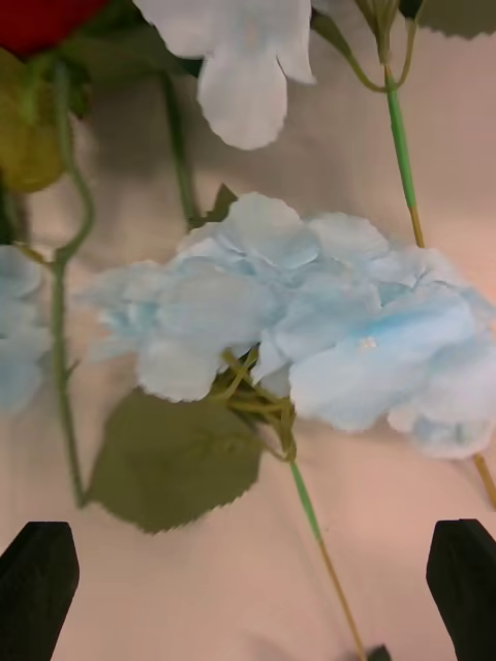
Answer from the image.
The extra depth of pixel <346, 74> over pixel <205, 77> is 0.06 meters.
The blue hydrangea near <299, 320> appears at a camera distance of 0.12 meters.
Of the two, pixel <301, 473> and pixel <199, 342>, the one nearest the camera is pixel <199, 342>.
The picture puts pixel <394, 478> at a depth of 0.21 meters.
Pixel <354, 97> has a depth from the camera of 0.18 meters.
Seen from the camera, pixel <271, 556> lies at a depth of 0.24 meters.
The vector from pixel <205, 77> to the blue hydrangea near <299, 320> has a length of 0.08 meters.
